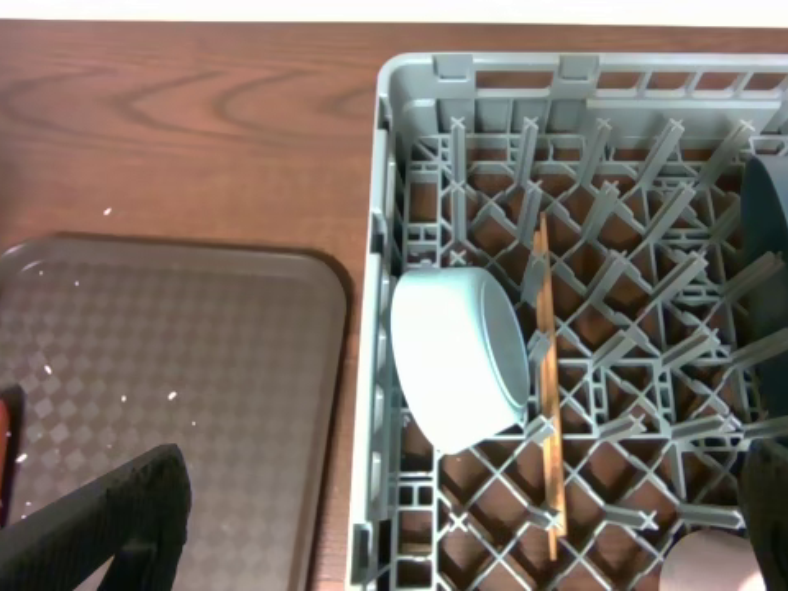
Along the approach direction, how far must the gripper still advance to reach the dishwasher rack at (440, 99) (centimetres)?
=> 38.4 cm
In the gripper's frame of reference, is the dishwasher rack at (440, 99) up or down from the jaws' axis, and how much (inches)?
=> 1.4 in up
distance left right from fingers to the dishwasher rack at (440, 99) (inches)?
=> 1.0 in to the left
